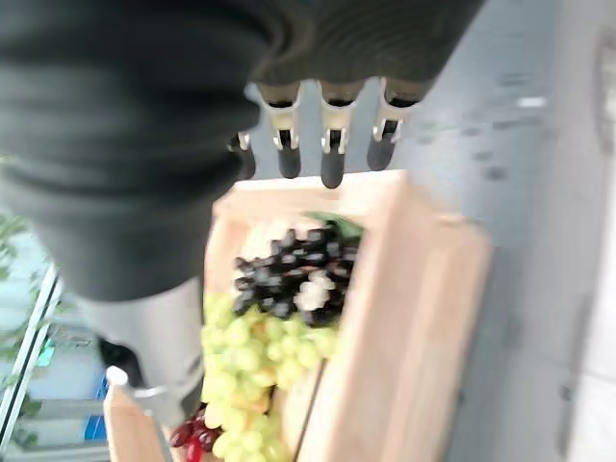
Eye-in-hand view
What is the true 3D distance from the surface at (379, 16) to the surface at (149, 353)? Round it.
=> 9 centimetres.
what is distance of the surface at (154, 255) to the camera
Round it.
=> 6 centimetres.
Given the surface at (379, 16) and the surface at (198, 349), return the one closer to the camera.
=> The surface at (379, 16).
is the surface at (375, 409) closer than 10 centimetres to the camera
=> No.
